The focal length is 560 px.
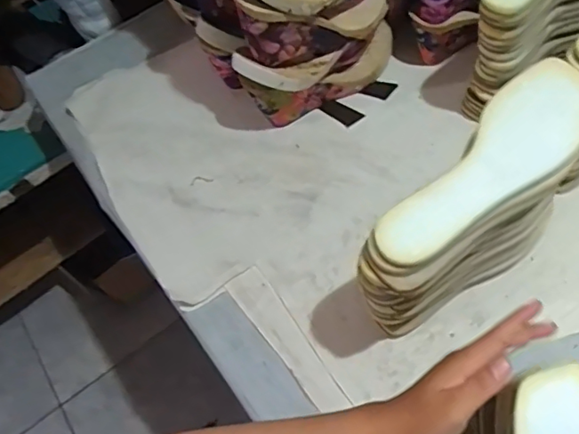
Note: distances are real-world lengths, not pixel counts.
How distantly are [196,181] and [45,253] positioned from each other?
2.536 ft

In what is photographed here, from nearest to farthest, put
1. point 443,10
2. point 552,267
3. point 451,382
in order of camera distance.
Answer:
point 451,382, point 552,267, point 443,10

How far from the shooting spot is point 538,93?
446 mm

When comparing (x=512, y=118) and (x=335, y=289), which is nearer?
(x=512, y=118)

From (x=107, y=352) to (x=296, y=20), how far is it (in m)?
1.08

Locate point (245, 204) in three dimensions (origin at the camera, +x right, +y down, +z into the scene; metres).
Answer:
(-0.053, -0.016, 0.704)

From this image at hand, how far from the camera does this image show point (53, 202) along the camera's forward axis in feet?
4.42

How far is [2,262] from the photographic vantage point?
4.512 ft

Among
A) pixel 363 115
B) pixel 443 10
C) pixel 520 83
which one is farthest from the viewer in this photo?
pixel 363 115

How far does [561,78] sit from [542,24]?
0.21 m

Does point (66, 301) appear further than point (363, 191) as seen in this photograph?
Yes

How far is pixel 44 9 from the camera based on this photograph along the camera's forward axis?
0.94 m

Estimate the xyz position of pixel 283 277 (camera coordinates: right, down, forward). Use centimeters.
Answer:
(-0.6, 7.0, 65.2)

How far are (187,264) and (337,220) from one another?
18.3 centimetres

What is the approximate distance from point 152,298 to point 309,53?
35.32 inches

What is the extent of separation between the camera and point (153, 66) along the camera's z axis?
33.98 inches

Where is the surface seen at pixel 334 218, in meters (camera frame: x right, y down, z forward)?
(0.056, 0.001, 0.672)

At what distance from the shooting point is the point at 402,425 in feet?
1.33

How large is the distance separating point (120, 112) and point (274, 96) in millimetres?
259

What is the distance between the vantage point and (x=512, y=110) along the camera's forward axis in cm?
44.6

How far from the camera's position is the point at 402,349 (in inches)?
23.13

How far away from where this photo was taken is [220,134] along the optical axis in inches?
30.26

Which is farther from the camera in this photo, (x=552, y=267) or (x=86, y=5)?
(x=86, y=5)
